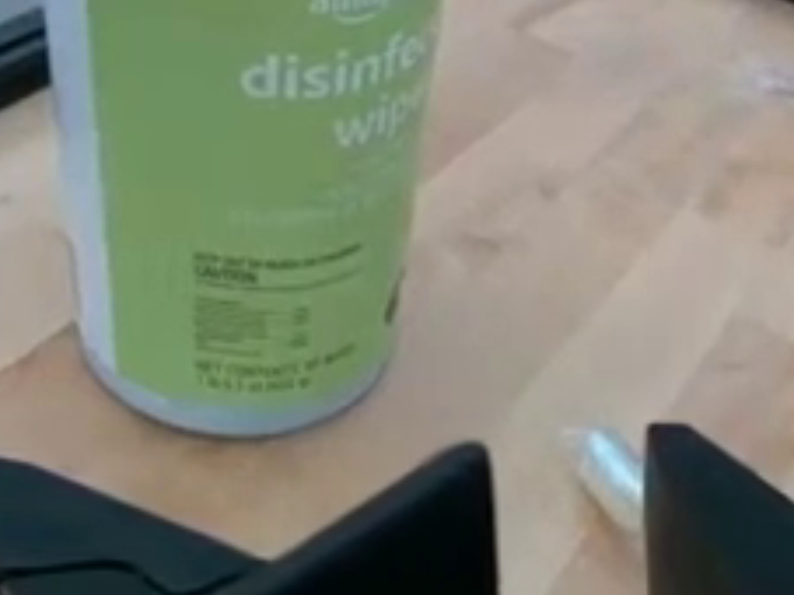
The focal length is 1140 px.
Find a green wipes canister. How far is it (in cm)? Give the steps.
Position in the image: (246, 22)
Edge pixels: (50, 45), (440, 10)
Span in pixels = √((440 - 50)² + (45 - 10)²) = 392 px
Actual span ≈ 10.1 cm
Depth = focal length × actual span / span in pixels = 1140 × 10.1 / 392 = 29.4 cm
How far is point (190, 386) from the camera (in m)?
0.354
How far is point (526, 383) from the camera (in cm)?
41.7
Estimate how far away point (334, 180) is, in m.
0.309
